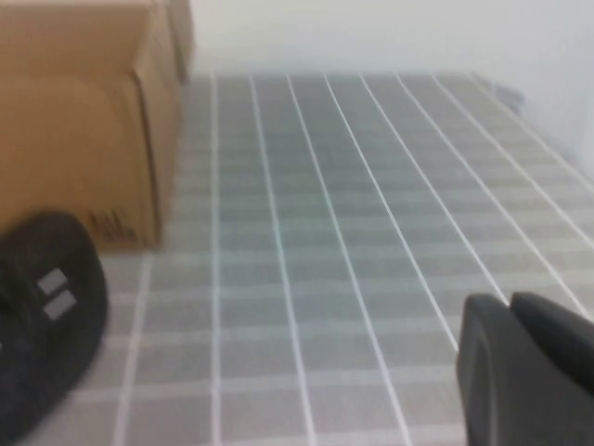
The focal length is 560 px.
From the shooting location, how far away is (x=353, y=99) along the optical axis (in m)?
0.840

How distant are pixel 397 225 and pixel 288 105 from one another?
333mm

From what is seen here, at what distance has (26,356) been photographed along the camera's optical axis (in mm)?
332

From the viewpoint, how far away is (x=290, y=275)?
47.5 centimetres

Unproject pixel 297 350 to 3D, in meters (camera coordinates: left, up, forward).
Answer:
(-0.006, -0.087, 0.402)

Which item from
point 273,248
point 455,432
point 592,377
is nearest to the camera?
point 592,377

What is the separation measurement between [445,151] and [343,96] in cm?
21.6

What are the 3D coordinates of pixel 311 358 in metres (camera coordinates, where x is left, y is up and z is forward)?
(-0.016, -0.091, 0.396)

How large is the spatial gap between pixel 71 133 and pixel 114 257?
0.119 meters

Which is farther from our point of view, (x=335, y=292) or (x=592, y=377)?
(x=335, y=292)

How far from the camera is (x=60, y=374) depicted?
352 millimetres

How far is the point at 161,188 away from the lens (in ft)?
1.572

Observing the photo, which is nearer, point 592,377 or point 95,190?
point 592,377

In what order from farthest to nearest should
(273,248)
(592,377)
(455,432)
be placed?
(273,248) → (455,432) → (592,377)

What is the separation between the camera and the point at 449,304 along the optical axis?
45.3 cm

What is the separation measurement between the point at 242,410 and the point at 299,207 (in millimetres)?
257

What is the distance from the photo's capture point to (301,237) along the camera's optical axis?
524 mm

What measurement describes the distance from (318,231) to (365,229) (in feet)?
0.151

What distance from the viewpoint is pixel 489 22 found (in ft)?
2.989

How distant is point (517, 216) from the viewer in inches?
22.49

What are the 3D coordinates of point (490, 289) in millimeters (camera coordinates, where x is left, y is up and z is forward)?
(-168, -50, 470)

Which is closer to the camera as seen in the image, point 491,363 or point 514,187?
point 491,363

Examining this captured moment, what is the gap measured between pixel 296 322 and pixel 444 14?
0.672 meters
